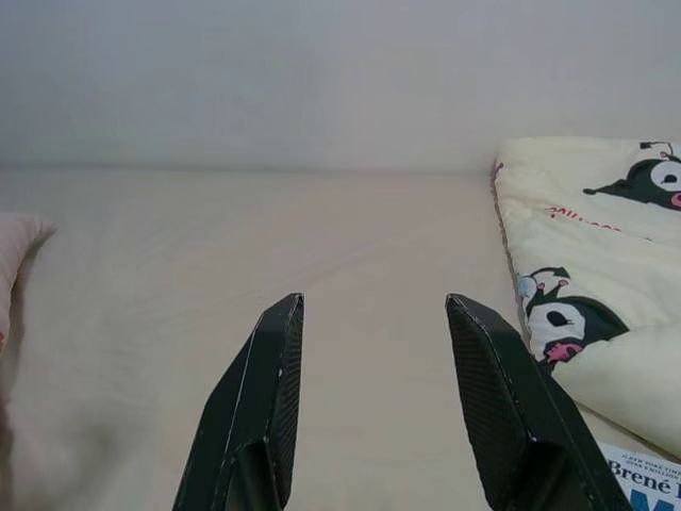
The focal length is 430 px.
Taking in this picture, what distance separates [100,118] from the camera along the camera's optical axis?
3.101ft

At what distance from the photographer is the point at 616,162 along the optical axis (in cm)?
77.0

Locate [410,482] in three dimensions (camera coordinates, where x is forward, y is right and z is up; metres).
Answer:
(0.413, 0.066, -0.222)

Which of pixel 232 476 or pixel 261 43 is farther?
pixel 261 43

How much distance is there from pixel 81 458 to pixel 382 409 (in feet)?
1.03

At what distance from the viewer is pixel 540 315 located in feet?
1.71

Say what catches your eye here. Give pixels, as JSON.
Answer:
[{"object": "sheet", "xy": [320, 235]}]

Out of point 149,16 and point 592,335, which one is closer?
point 592,335

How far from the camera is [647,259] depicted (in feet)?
1.91

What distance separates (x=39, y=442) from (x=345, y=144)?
69.9cm

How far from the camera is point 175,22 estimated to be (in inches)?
32.34

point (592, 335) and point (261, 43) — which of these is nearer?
point (592, 335)

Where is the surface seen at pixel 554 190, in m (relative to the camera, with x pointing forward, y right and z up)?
(0.740, 0.364, 0.100)

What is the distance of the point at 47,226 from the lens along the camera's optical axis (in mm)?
776

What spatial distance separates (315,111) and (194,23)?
27.5cm

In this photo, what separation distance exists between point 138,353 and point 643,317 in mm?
604

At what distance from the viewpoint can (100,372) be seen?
0.53 m

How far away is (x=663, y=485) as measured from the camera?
37.8cm
